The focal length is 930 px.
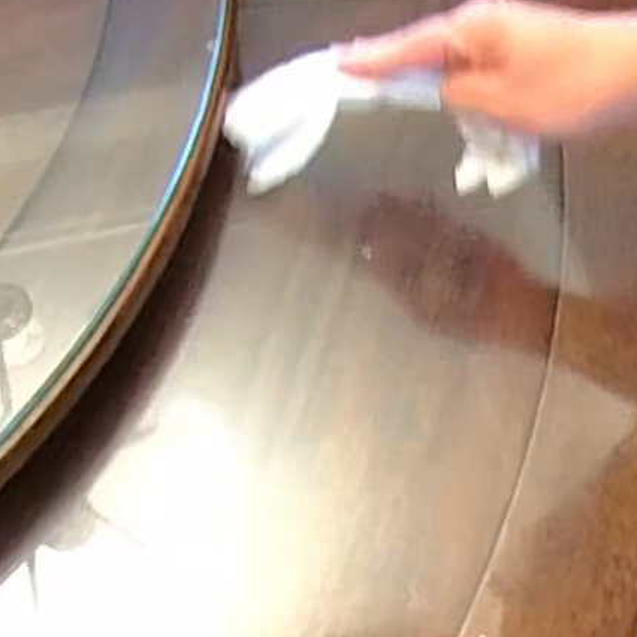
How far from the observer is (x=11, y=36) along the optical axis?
524 millimetres

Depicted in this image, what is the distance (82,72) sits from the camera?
0.550 metres

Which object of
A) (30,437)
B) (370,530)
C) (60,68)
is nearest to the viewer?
(30,437)

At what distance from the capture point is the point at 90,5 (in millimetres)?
528

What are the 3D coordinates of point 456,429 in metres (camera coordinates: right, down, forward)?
(0.073, 0.058, 0.514)

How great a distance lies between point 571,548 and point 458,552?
57 millimetres

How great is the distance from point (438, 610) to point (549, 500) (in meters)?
0.082

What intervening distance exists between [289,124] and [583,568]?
0.272m

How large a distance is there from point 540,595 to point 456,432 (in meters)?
0.088

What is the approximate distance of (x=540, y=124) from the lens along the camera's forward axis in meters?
0.435

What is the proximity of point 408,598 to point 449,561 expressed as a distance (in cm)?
2.8

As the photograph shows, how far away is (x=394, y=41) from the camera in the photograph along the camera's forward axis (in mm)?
471

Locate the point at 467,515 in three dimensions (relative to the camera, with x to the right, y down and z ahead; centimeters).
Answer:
(7.5, 9.8, 49.3)

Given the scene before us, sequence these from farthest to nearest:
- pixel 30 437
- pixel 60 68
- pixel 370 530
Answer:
pixel 60 68 > pixel 370 530 > pixel 30 437

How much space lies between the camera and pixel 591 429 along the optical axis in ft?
1.716

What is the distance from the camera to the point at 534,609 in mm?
476

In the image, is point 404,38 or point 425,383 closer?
point 404,38

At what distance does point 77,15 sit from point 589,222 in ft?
1.101

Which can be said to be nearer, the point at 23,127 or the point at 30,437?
the point at 30,437

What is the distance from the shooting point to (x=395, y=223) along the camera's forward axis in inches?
24.13

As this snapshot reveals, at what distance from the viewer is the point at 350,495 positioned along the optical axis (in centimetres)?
49.0

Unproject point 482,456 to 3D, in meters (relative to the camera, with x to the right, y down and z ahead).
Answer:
(0.085, 0.071, 0.508)
